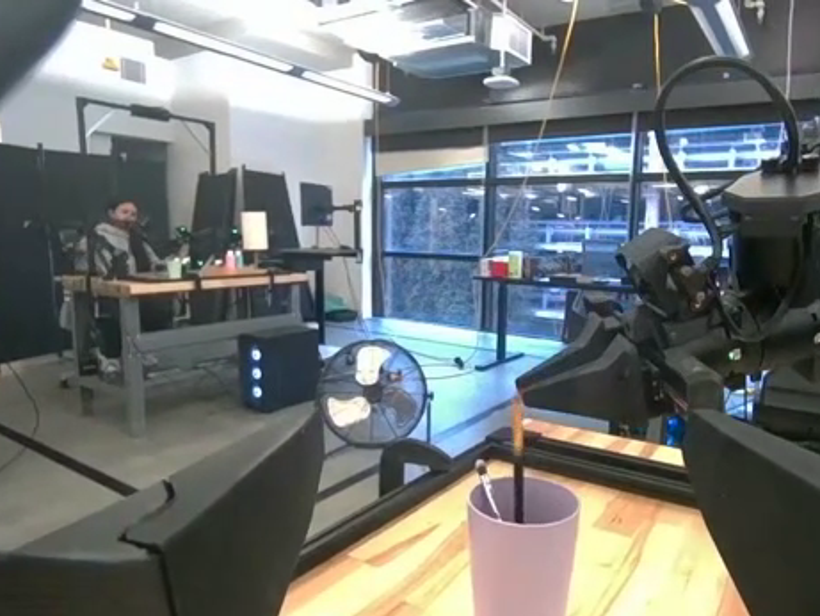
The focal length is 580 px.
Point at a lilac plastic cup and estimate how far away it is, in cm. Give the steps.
Position in the image: (523, 556)
Opposite edges: (470, 559), (573, 559)
Apparent span = 573 − 470 = 103 px
Actual span ≈ 6.8 cm
Depth = focal length × actual span ÷ apparent span = 580 × 6.8 ÷ 103 = 38.3 cm
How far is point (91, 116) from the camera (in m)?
4.17
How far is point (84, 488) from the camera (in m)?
2.61
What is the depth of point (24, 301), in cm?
382.7
